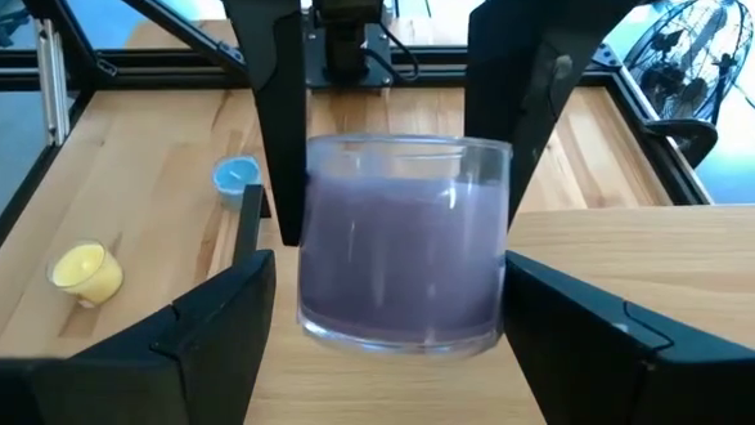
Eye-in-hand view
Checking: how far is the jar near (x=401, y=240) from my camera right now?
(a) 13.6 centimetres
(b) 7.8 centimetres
b
